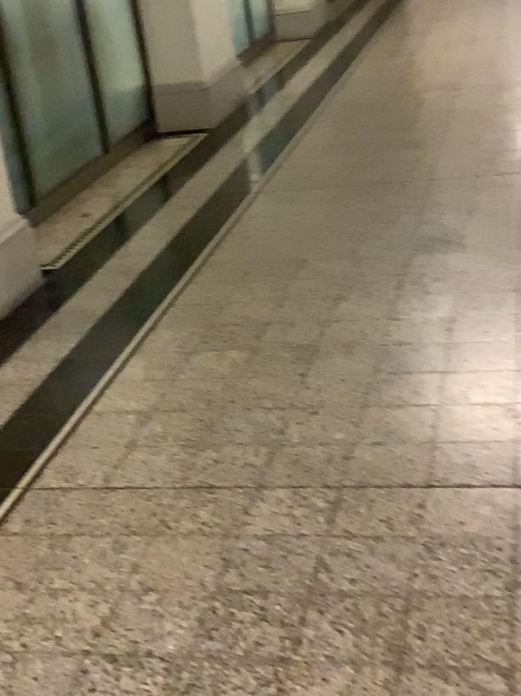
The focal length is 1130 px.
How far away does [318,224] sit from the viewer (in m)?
4.63

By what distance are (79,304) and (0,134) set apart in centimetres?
69

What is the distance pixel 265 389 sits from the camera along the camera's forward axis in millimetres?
3277

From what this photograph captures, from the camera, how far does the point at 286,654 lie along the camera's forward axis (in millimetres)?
2203

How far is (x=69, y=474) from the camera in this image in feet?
9.75

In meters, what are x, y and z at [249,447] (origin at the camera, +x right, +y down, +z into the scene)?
(-0.03, 0.25, 2.97)

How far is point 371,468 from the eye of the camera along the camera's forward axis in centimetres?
279

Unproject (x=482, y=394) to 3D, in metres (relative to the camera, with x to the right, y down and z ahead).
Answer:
(0.59, 0.12, 3.06)

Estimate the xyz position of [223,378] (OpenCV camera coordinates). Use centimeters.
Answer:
(-11, 9, 338)

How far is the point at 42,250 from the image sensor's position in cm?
473

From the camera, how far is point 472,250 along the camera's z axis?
4080 mm

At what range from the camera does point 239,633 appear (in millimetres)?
2280

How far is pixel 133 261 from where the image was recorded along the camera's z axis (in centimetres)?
448
